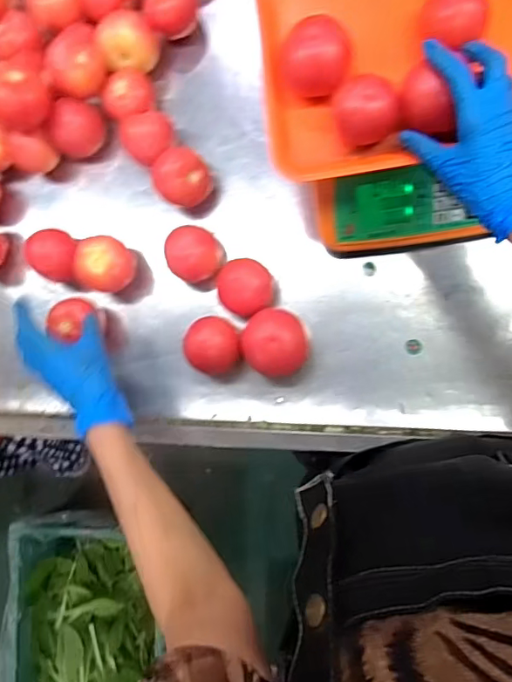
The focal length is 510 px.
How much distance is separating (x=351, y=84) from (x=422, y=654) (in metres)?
0.427

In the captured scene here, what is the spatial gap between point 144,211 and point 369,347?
32.0 cm

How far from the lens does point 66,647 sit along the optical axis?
125.4cm

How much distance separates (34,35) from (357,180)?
0.438 m

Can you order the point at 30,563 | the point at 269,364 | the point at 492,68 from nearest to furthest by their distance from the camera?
the point at 492,68 < the point at 269,364 < the point at 30,563

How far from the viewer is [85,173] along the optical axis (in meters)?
0.673

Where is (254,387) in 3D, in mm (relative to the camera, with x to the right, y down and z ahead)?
(-2, 54, 591)

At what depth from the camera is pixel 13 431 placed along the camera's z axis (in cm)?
62.3

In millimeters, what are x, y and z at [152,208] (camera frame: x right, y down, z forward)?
(-127, -164, 637)

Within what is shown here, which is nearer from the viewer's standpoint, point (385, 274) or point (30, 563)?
point (385, 274)

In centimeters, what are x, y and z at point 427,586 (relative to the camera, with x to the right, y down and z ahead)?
(8.1, 11.5, 23.7)

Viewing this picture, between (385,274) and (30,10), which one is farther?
(30,10)

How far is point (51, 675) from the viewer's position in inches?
52.47

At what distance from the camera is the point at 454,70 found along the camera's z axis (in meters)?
0.405

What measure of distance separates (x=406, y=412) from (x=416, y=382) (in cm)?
3.5

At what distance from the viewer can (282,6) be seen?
1.621ft

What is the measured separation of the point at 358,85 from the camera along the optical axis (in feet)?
1.453

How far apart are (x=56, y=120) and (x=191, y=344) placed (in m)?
0.312

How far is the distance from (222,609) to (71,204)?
1.639 feet

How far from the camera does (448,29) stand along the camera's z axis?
1.429 feet

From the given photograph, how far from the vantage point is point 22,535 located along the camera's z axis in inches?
50.69

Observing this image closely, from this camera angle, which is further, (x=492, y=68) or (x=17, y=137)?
(x=17, y=137)

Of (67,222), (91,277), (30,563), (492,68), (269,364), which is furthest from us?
(30,563)
